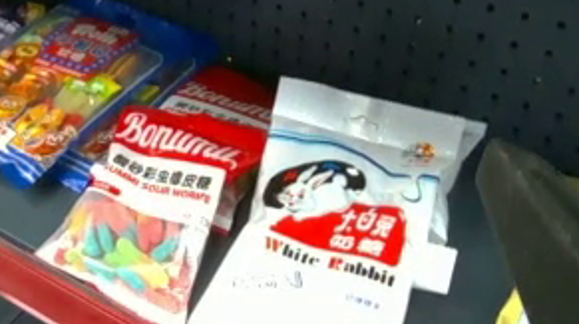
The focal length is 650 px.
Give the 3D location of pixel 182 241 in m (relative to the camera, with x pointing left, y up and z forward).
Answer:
(0.077, -0.058, 0.463)

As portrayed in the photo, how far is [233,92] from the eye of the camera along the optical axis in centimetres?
61.7

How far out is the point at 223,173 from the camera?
0.480 meters

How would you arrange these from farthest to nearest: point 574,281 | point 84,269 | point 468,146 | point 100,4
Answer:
point 100,4 → point 468,146 → point 84,269 → point 574,281

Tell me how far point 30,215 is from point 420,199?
0.295 meters

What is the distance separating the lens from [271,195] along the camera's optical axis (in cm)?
47.7

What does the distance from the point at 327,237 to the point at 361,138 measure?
100 mm

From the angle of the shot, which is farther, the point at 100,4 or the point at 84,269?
the point at 100,4

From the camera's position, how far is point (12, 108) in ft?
1.776

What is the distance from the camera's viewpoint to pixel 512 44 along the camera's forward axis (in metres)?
0.540

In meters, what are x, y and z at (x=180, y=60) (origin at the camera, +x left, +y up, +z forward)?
(0.106, 0.097, 0.628)

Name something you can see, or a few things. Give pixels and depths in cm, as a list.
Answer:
- white candy bag (341, 233): 46.0 cm

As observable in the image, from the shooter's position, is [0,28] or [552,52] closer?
[552,52]

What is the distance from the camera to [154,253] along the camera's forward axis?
1.511ft

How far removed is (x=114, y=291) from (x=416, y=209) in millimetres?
217

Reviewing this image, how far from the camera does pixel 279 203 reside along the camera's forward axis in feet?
1.548

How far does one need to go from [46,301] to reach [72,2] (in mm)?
344

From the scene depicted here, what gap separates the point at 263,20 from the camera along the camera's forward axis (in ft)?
2.039
